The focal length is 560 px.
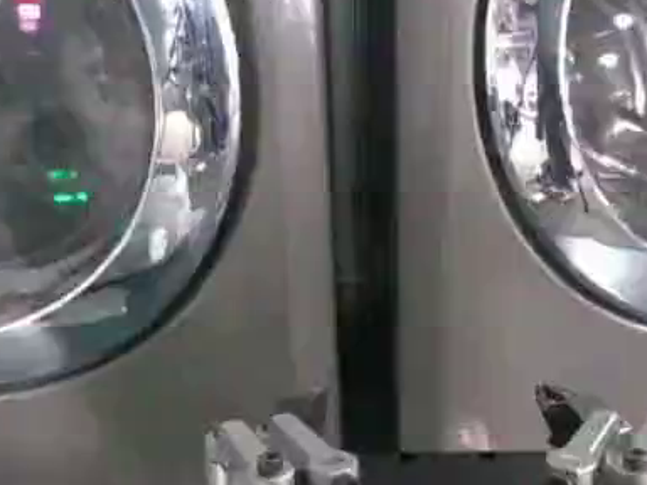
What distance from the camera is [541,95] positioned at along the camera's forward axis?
565mm

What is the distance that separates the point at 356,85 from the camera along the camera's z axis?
0.604 metres

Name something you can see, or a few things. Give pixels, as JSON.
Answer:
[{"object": "dryer door", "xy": [19, 152]}]

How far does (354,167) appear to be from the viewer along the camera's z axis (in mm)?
640

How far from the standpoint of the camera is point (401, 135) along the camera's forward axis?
0.579 m

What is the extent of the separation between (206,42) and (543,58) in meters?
0.333

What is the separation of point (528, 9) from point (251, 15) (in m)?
0.272

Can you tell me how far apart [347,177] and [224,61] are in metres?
0.177

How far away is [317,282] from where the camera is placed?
2.142ft

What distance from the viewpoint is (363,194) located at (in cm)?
64.8

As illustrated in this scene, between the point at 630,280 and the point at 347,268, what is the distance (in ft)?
1.113

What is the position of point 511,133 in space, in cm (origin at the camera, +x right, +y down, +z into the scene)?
(19.9, -11.5, 57.4)

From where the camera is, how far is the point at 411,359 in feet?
2.088

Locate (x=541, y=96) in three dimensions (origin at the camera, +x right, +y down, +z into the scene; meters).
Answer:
(0.229, -0.154, 0.566)

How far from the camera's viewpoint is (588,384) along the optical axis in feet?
2.176
